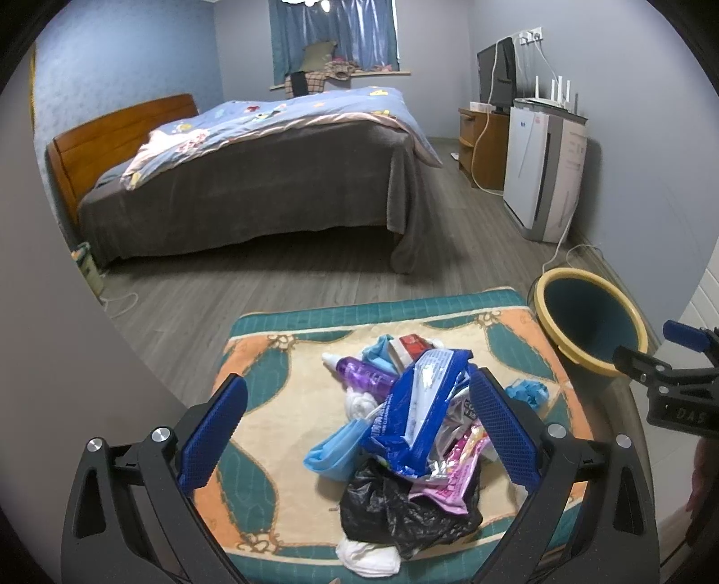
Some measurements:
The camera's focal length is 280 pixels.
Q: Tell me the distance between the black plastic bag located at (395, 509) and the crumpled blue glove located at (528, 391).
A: About 20.5 cm
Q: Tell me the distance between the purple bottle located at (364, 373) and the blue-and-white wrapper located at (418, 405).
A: About 9.5 cm
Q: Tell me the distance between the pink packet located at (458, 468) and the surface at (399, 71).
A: About 342.6 cm
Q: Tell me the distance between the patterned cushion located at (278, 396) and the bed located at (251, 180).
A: About 77.5 cm
